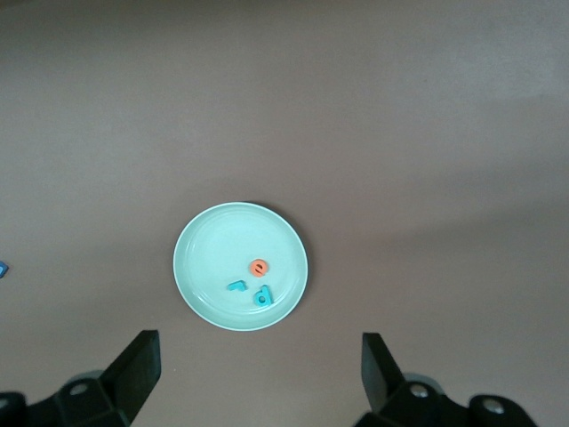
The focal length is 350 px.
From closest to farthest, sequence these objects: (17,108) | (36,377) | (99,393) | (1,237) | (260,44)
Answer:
1. (99,393)
2. (260,44)
3. (17,108)
4. (1,237)
5. (36,377)

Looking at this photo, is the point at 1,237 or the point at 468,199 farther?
the point at 1,237

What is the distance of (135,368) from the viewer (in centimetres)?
12.5

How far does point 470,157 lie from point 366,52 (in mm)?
204

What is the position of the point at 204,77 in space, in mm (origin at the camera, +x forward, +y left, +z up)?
(478, 114, 191)

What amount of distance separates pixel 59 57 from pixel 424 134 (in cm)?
52.8

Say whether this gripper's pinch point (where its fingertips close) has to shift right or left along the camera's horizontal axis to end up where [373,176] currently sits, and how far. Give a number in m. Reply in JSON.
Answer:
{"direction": "right", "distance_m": 0.135}

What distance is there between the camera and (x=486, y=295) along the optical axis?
0.513m

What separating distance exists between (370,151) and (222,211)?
0.745ft

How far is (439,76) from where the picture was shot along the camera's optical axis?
0.460m

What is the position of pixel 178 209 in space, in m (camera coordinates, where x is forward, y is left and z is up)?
(0.517, 0.163, 0.008)

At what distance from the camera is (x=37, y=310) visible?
565 millimetres

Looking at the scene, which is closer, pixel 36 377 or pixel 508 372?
pixel 508 372

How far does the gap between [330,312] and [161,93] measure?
0.409 meters

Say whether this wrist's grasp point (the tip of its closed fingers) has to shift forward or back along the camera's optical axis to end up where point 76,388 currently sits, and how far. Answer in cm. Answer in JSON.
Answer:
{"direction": "back", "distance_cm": 5.9}

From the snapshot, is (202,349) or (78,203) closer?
(78,203)

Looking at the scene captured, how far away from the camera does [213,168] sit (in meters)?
0.502

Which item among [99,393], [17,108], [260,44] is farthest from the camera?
[17,108]

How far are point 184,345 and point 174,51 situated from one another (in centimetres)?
45.0

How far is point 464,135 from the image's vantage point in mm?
472

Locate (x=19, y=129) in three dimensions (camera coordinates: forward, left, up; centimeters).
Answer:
(50.8, 39.9, 12.7)

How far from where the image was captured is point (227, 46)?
46.9 centimetres

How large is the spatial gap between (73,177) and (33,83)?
143 millimetres

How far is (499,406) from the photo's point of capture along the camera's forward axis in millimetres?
94

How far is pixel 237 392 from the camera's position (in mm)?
571

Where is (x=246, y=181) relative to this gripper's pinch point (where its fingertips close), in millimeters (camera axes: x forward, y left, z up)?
(339, 48, 109)

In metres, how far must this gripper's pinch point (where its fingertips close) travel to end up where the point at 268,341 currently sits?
0.412
